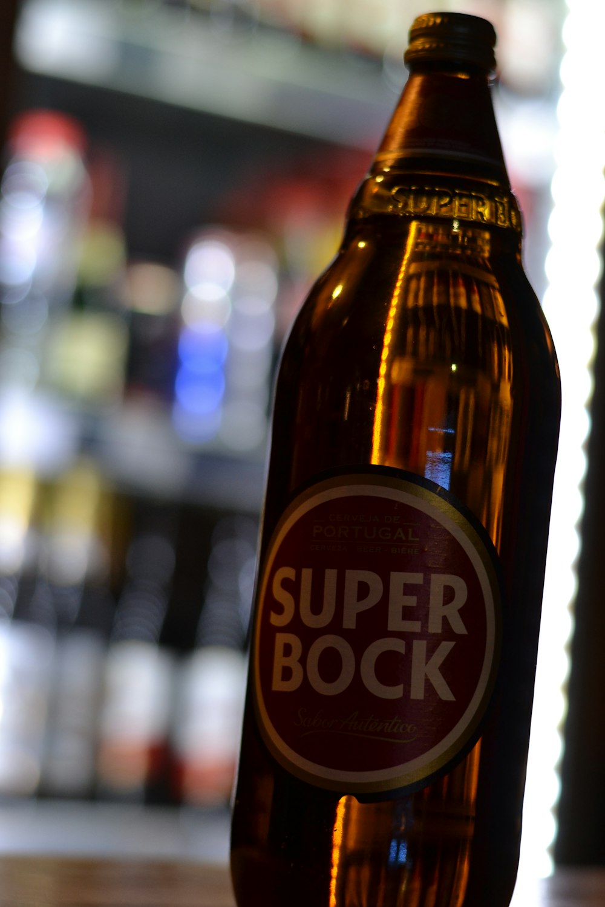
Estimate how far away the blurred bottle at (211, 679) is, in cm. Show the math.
Opposite edges: (226, 518), (202, 806)
True span ≈ 20.6 cm
Span in the image = √((226 − 202)² + (806 − 518)²) = 289 px
Focal length ≈ 2660 px
Depth = focal length × true span ÷ span in the image = 2660 × 20.6 ÷ 289 = 189.6 cm
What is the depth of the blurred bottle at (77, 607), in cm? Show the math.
Opposite edges: (81, 462), (60, 795)
True span ≈ 25.5 cm
Span in the image = √((81 − 60)² + (795 − 462)²) = 334 px
Depth = focal length × true span ÷ span in the image = 2660 × 25.5 ÷ 334 = 203.1 cm
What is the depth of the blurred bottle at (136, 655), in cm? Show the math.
Opposite edges: (153, 513), (129, 797)
True span ≈ 19.8 cm
Span in the image = √((153 − 129)² + (797 − 513)²) = 285 px
Depth = focal length × true span ÷ span in the image = 2660 × 19.8 ÷ 285 = 184.8 cm
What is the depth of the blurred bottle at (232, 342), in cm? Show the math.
Opposite edges: (233, 238), (218, 445)
True span ≈ 15.1 cm
Span in the image = √((233 − 218)² + (445 − 238)²) = 208 px
Depth = focal length × true span ÷ span in the image = 2660 × 15.1 ÷ 208 = 193.1 cm
